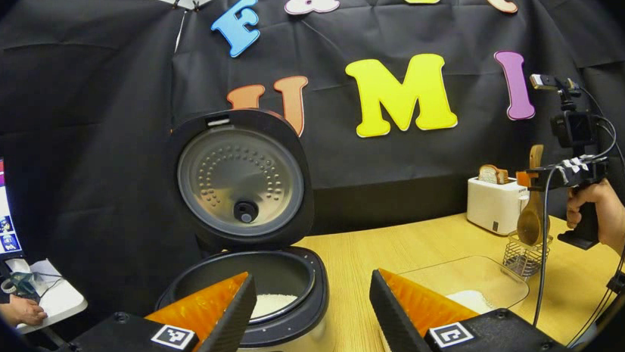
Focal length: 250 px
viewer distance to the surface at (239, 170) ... 33.7 centimetres.
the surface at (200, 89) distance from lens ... 85.2 centimetres.
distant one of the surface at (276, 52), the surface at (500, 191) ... The surface at (276, 52).
